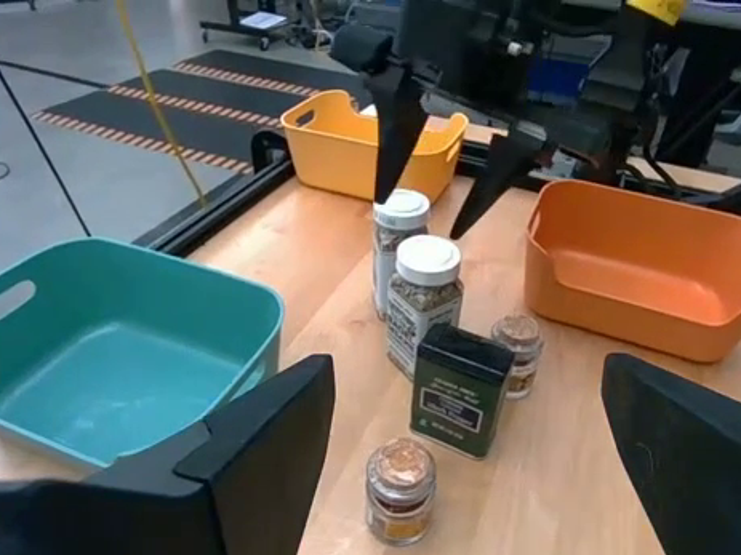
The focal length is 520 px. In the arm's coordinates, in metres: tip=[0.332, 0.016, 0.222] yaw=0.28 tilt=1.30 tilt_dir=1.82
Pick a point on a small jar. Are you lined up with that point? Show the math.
Small jar: pixel (402, 466)
Going straight down, the gripper lands: below the picture
Error right in the picture ~ -0.003 m
Error up in the picture ~ 0.097 m
Picture right, in the arm's axes = (cos(yaw), sin(yaw)) = (cos(0.28), sin(0.28)) = (0.961, 0.276)
Picture up, in the arm's axes = (-sin(yaw), cos(yaw)) = (-0.276, 0.961)
Move = error right * picture right + error up * picture up = -0.003 * (0.961, 0.276) + 0.097 * (-0.276, 0.961) = (-0.030, 0.092) m
New position = tip + move = (0.332, 0.016) + (-0.030, 0.092) = (0.302, 0.108) m
Distance to move = sqrt((-0.030)**2 + 0.092**2) = 0.097 m
Lined up (within 0.02 m)? 0.097 >= 0.02, so no
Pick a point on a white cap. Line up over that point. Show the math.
White cap: pixel (428, 253)
Going straight down, the gripper lands: below the picture
Error right in the picture ~ 0.009 m
Error up in the picture ~ 0.242 m
Picture right, in the arm's axes = (cos(yaw), sin(yaw)) = (cos(0.28), sin(0.28)) = (0.961, 0.276)
Picture up, in the arm's axes = (-sin(yaw), cos(yaw)) = (-0.276, 0.961)
Move = error right * picture right + error up * picture up = 0.009 * (0.961, 0.276) + 0.242 * (-0.276, 0.961) = (-0.058, 0.235) m
New position = tip + move = (0.332, 0.016) + (-0.058, 0.235) = (0.274, 0.251) m
Distance to move = sqrt((-0.058)**2 + 0.235**2) = 0.242 m
Lined up already (within 0.02 m)? 0.242 >= 0.02, so no
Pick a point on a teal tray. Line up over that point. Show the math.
Teal tray: pixel (111, 338)
Going straight down, the gripper lands: below the picture
Error right in the picture ~ -0.240 m
Error up in the picture ~ 0.240 m
Picture right, in the arm's axes = (cos(yaw), sin(yaw)) = (cos(0.28), sin(0.28)) = (0.961, 0.276)
Picture up, in the arm's axes = (-sin(yaw), cos(yaw)) = (-0.276, 0.961)
Move = error right * picture right + error up * picture up = -0.240 * (0.961, 0.276) + 0.240 * (-0.276, 0.961) = (-0.297, 0.164) m
New position = tip + move = (0.332, 0.016) + (-0.297, 0.164) = (0.035, 0.180) m
Distance to move = sqrt((-0.297)**2 + 0.164**2) = 0.339 m
Lined up already (within 0.02 m)? 0.339 >= 0.02, so no
